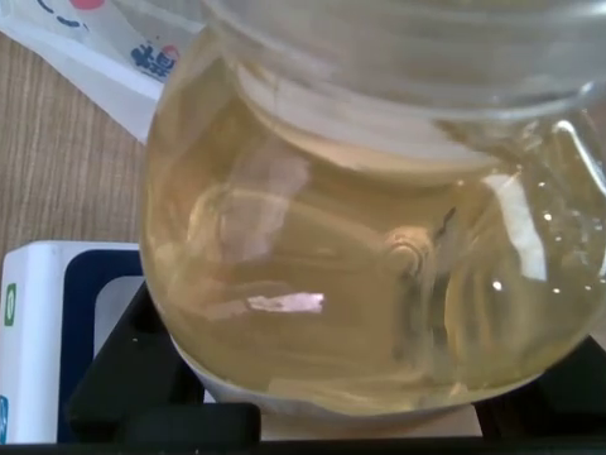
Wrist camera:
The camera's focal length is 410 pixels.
Question: Which is further into the scene, the spot at pixel 92,239 or the spot at pixel 20,288?
Answer: the spot at pixel 92,239

Question: Which is further into the scene, the spot at pixel 29,363 or the spot at pixel 34,204?
Answer: the spot at pixel 34,204

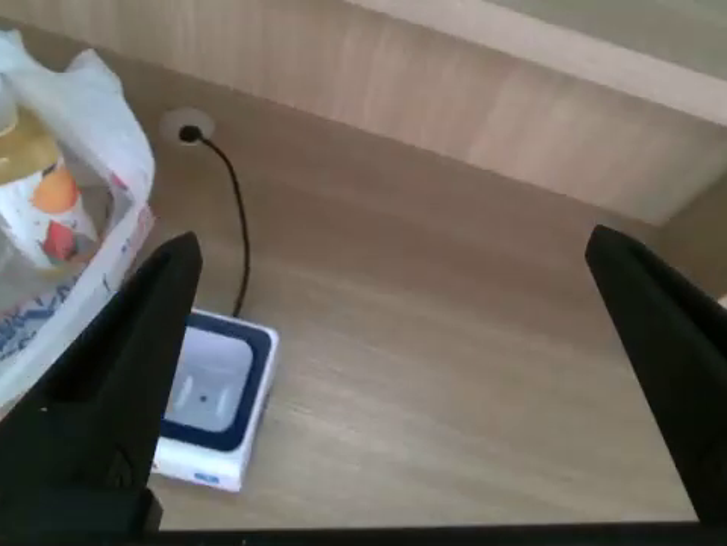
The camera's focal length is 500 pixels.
Question: Which is further into the scene, the spot at pixel 190,402 or the spot at pixel 253,155?
Answer: the spot at pixel 253,155

Question: Which is further into the scene, the spot at pixel 515,504 or the spot at pixel 177,34?
Answer: the spot at pixel 177,34

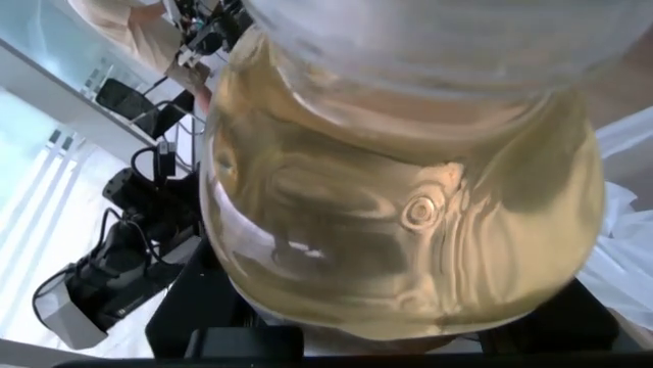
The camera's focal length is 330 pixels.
Question: Which is further into the scene, the spot at pixel 132,126 or the spot at pixel 157,277?
Answer: the spot at pixel 132,126

Question: Which is further into the scene, the spot at pixel 614,285 or the spot at pixel 123,292?
Answer: the spot at pixel 123,292

